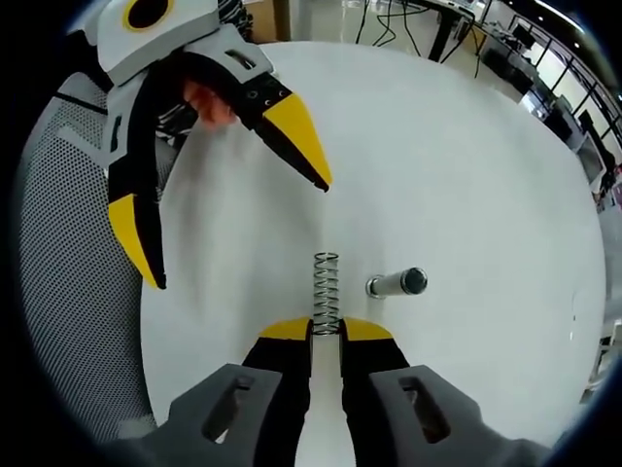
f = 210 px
The upright metal pin near (x=397, y=282) has a depth from the camera of 85 mm.
The camera sees the small steel spring near (x=328, y=282) at a depth of 129 mm.
The width across the small steel spring near (x=328, y=282) works out to 16 mm.
